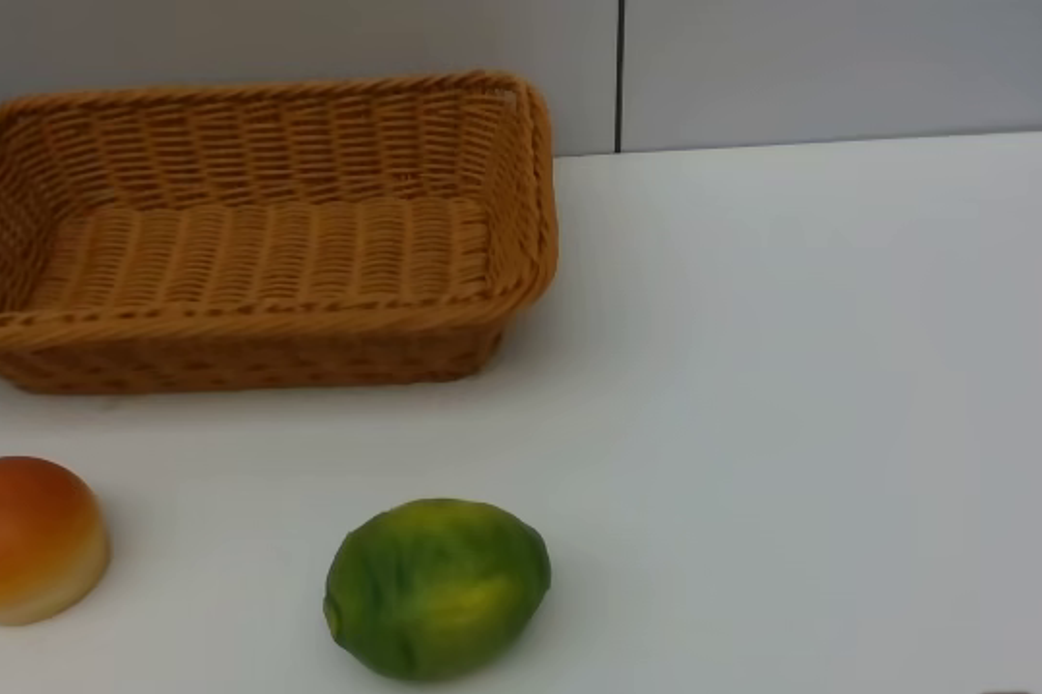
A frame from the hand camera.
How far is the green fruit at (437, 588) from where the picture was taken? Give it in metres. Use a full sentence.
The depth of the green fruit at (437, 588) is 0.398 metres.

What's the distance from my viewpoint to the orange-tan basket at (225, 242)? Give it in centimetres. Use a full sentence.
The distance between the lens and the orange-tan basket at (225, 242) is 62.5 centimetres.

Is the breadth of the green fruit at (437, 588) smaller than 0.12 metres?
Yes

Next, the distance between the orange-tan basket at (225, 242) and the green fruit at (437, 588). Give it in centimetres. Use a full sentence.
Taking depth into account, the orange-tan basket at (225, 242) and the green fruit at (437, 588) are 30.5 centimetres apart.

